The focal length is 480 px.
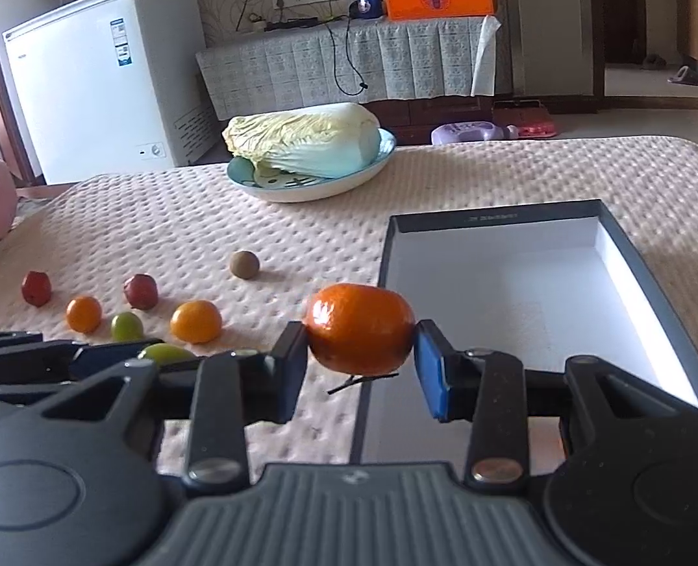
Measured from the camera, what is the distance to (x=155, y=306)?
1.293 ft

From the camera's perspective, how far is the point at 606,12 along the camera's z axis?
8.459 ft

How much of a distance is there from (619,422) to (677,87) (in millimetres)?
3026

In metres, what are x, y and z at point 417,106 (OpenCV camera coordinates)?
(0.266, -0.677, 1.750)

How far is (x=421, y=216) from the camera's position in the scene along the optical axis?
1.213 ft

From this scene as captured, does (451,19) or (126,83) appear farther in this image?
(126,83)

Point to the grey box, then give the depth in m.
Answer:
(534, 292), 0.326 m

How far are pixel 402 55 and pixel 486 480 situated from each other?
1.80 meters

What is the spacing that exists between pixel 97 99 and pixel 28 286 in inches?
67.62

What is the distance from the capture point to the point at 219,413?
7.4cm

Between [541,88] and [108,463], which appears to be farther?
[541,88]

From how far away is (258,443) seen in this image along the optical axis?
26.4cm

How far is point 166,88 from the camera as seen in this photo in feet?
5.75

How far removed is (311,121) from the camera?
0.51 m

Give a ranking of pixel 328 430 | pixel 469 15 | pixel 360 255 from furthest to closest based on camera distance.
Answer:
pixel 469 15 → pixel 360 255 → pixel 328 430

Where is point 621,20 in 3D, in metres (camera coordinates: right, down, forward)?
(1.911, -1.756, 2.576)

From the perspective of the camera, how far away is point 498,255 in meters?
0.37

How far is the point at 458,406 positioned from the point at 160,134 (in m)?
1.98

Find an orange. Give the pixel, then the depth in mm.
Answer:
(358, 327), 135 mm
